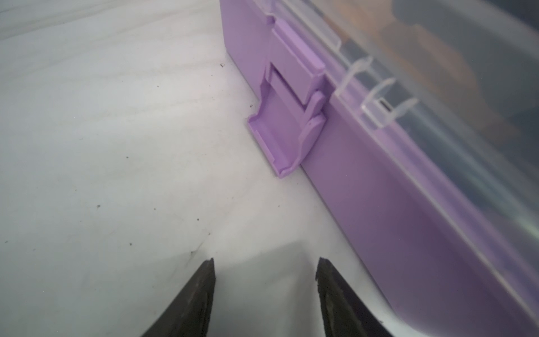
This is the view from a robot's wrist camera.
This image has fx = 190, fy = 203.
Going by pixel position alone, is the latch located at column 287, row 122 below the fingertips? no
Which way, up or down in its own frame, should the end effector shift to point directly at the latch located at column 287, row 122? up
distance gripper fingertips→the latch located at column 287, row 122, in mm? 76 millimetres
